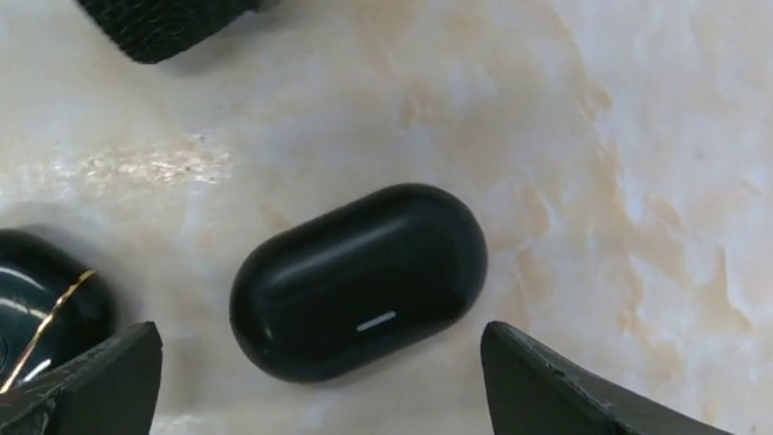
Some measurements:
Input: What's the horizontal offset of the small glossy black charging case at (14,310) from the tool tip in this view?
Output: Roughly 7.1 centimeters left.
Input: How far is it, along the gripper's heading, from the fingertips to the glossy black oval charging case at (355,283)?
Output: Around 0.6 centimeters forward.
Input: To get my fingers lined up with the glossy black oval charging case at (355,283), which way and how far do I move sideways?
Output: Just about 0.8 centimeters right.
